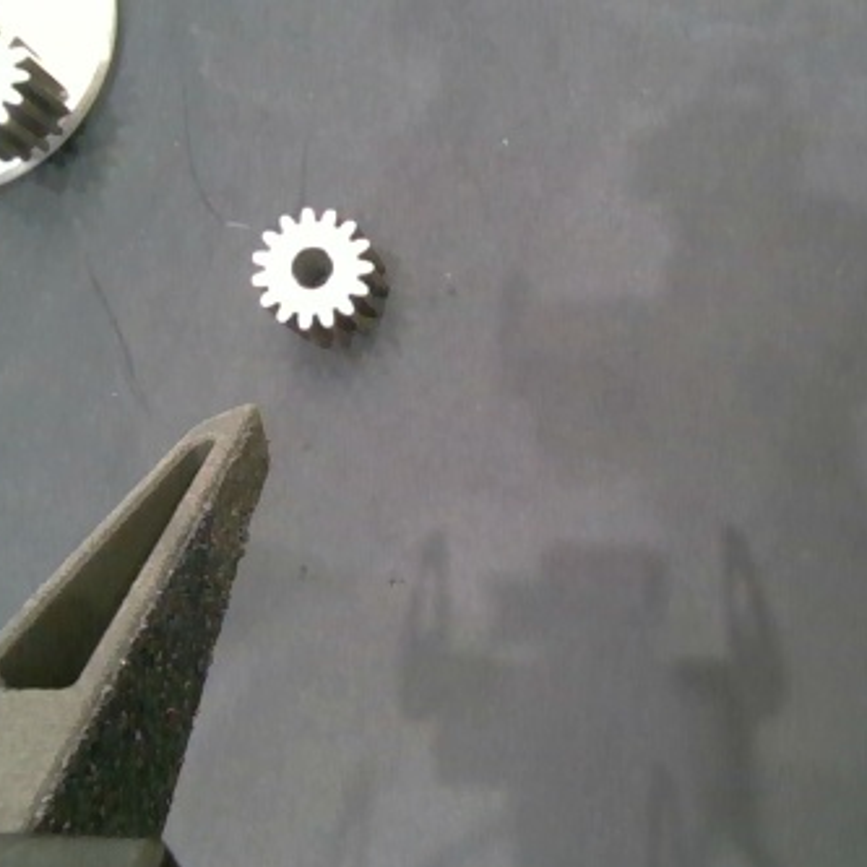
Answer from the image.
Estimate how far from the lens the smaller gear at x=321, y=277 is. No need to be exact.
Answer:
302 millimeters.
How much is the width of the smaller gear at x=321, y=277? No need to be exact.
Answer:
It measures about 43 millimeters.
